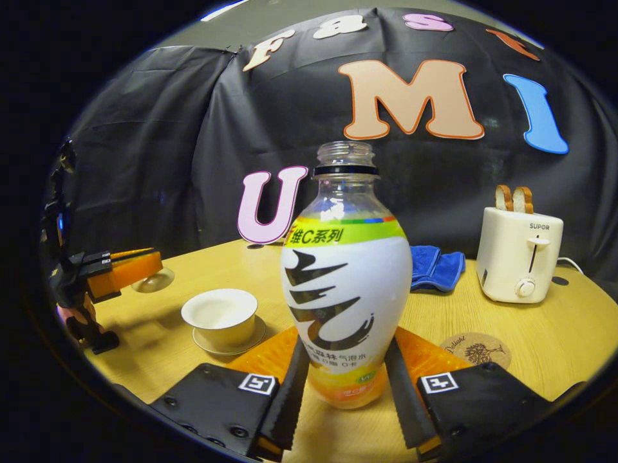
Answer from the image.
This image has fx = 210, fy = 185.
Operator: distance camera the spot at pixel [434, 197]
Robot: The spot at pixel [434, 197] has a depth from the camera of 46.8 centimeters.
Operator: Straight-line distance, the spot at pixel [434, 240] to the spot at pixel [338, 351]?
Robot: A string stretched from the spot at pixel [434, 240] to the spot at pixel [338, 351] would measure 54.5 centimeters.
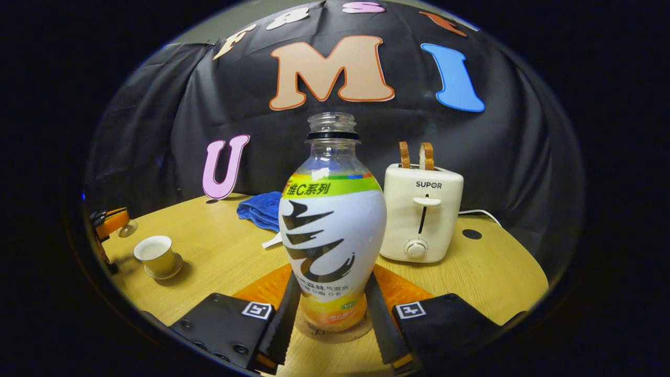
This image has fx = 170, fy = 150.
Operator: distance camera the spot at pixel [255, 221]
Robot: The spot at pixel [255, 221] has a depth from the camera of 40.4 centimeters.
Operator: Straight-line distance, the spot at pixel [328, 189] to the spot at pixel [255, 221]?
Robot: A string stretched from the spot at pixel [328, 189] to the spot at pixel [255, 221] would measure 40.4 centimeters.
